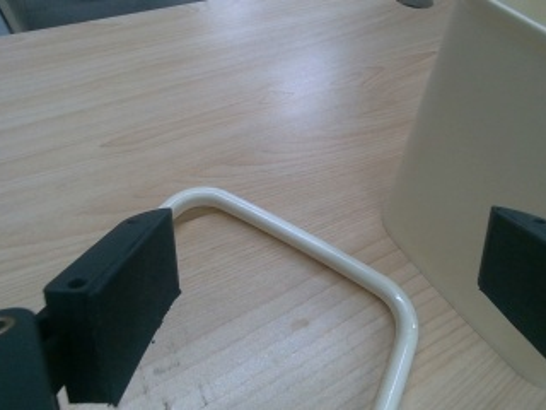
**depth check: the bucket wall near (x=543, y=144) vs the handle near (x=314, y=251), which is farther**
handle

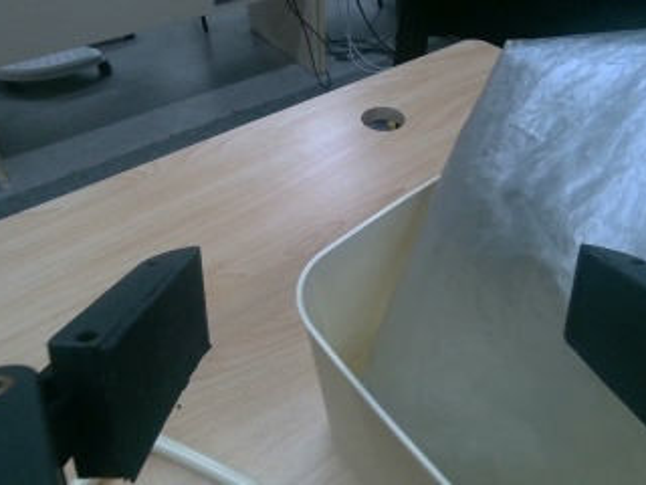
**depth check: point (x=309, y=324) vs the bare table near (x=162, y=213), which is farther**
bare table near (x=162, y=213)

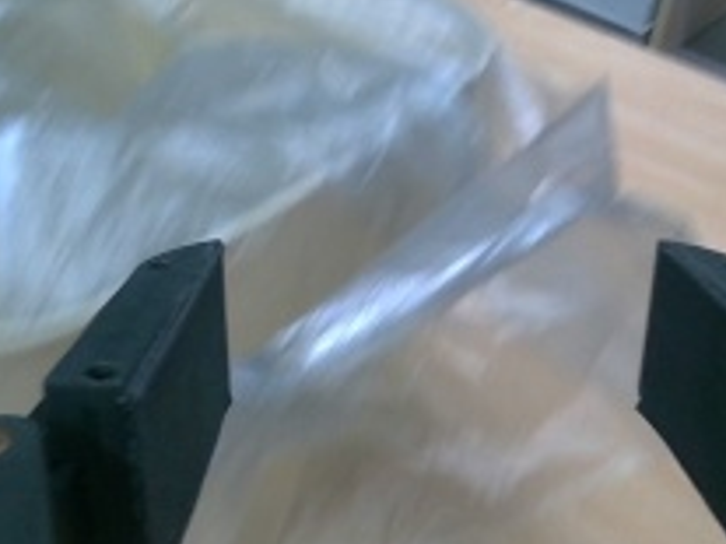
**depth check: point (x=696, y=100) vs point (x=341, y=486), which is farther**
point (x=696, y=100)

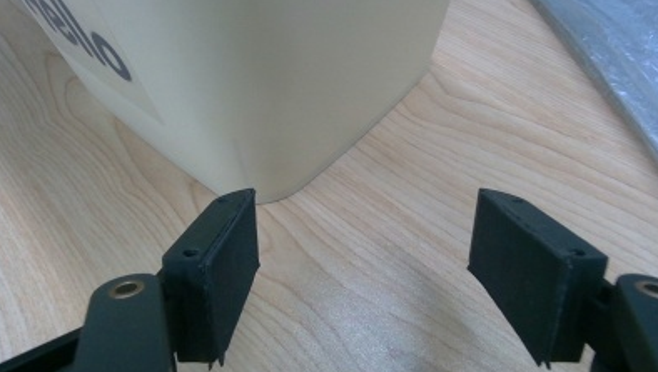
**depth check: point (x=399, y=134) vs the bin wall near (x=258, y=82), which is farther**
point (x=399, y=134)

